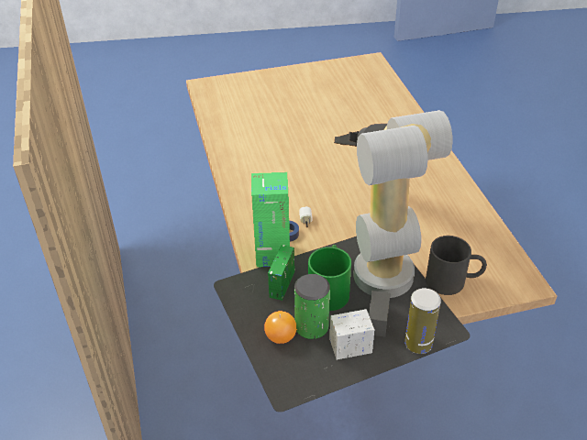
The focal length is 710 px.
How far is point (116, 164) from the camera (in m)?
2.86
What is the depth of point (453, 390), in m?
2.04
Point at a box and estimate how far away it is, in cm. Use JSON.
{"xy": [270, 214], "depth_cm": 143.6}
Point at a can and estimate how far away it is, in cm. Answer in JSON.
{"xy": [312, 305], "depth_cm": 131.7}
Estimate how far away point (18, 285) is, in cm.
236.9
